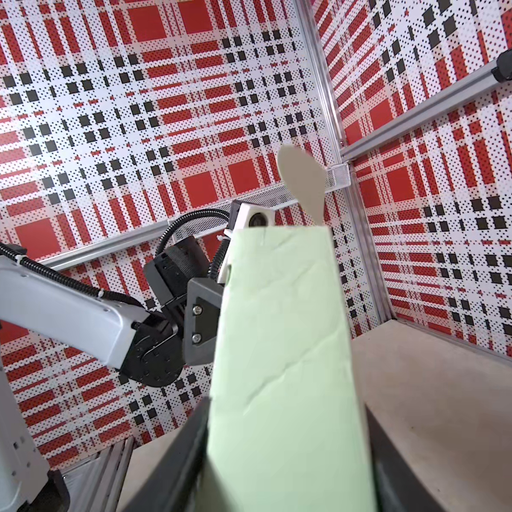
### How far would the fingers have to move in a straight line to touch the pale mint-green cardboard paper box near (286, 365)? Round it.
The gap is 2 cm.

